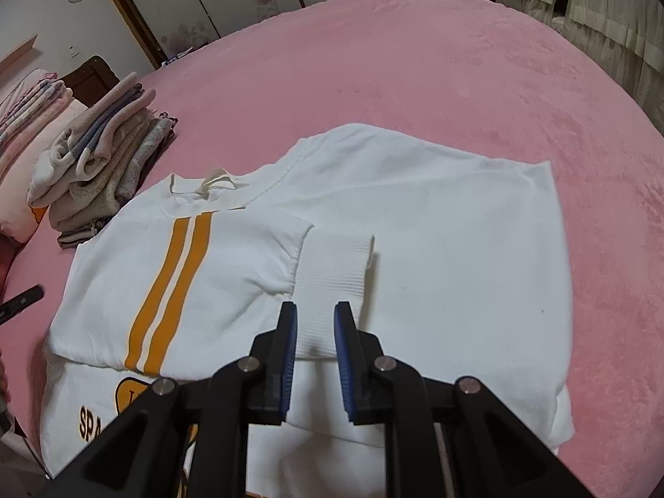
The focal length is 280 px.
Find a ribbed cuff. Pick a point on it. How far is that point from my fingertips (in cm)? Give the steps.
Where the fingertips would meet: pixel (317, 314), depth ≈ 12.9 cm
Ribbed cuff: pixel (332, 283), depth ≈ 15.7 cm
Forward = object depth − fingertip depth = 15.7 − 12.9 = 2.8 cm
Right of the fingertips ≈ 0.9 cm
Down from the fingertips ≈ -1.0 cm
Straight-line distance = √(forward² + right² + down²) = √(2.8² + 0.9² + (-1.0)²) = 3.1 cm
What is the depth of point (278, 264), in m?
0.18
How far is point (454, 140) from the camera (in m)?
0.20
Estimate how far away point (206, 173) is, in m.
0.31
